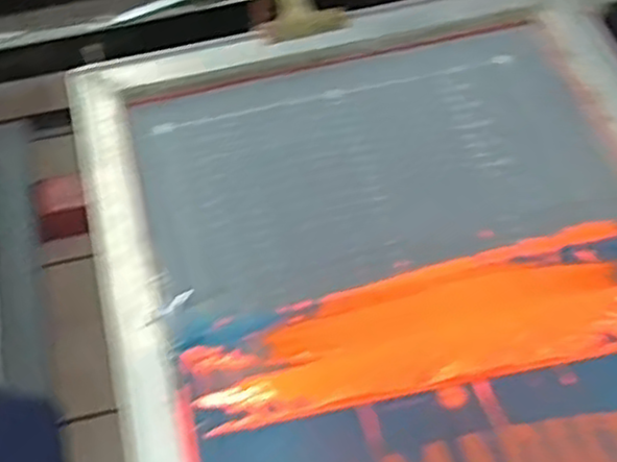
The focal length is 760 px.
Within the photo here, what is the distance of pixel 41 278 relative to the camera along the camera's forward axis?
61.0cm

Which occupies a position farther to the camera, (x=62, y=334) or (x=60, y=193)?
(x=60, y=193)

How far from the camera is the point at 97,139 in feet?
2.069

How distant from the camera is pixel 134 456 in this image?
53.1cm

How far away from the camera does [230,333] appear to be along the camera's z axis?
1.967ft

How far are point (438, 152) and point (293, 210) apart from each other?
0.140 meters

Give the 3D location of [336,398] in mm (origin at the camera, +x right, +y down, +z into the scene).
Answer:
(15, 117, 584)

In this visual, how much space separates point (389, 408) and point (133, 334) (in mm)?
188

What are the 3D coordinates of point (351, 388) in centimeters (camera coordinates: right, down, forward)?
(2.6, 11.0, 58.8)

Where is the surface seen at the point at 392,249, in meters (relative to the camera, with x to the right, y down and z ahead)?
(0.061, 0.012, 0.628)

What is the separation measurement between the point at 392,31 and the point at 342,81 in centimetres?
6.9

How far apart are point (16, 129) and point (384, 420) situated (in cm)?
39.4

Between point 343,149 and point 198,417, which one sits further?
point 343,149

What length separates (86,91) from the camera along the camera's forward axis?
648 millimetres

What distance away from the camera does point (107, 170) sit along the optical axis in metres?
0.620

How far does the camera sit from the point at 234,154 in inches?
25.81

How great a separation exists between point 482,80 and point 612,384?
0.850ft

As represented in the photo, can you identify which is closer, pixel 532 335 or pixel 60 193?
pixel 532 335

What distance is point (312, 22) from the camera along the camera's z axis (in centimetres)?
68.8

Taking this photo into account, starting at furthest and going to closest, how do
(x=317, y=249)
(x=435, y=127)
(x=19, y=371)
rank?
1. (x=435, y=127)
2. (x=317, y=249)
3. (x=19, y=371)

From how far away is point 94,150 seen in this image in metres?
0.626

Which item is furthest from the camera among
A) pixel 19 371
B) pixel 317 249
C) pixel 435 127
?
pixel 435 127

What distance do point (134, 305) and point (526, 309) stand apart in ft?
0.949
